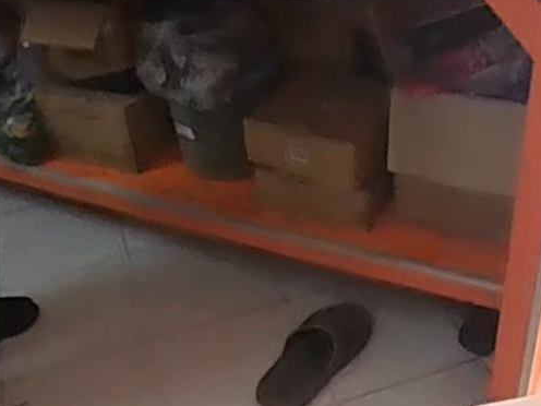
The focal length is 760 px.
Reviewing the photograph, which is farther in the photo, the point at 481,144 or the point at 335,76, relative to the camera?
the point at 335,76

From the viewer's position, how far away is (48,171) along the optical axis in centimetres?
154.4

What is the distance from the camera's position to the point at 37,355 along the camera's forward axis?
1405 millimetres

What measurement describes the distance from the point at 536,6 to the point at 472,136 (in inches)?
14.40

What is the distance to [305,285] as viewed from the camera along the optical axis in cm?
146.9

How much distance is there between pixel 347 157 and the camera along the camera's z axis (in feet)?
4.334

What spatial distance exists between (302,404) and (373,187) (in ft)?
1.319

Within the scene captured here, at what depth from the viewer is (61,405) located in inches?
52.09

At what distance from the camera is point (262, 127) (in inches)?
53.46

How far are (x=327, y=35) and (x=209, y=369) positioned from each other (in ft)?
2.168

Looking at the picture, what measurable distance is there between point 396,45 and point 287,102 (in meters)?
0.263

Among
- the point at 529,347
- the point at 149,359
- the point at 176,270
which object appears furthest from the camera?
the point at 176,270

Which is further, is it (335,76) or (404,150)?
(335,76)

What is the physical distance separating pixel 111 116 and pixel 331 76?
0.437 m

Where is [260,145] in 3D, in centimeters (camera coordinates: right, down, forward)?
(-1.9, -10.4, 137.9)

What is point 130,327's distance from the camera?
1452 millimetres

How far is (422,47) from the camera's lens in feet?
3.884

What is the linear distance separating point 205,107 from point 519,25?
2.033 feet

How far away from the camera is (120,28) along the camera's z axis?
1395 mm

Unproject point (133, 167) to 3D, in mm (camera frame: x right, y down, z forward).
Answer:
(-276, -71, 1544)

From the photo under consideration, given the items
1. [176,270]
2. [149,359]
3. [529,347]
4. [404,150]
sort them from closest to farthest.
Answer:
[529,347], [404,150], [149,359], [176,270]

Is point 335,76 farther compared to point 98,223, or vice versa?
point 98,223

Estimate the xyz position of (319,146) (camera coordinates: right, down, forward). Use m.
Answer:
(0.085, -0.098, 1.323)
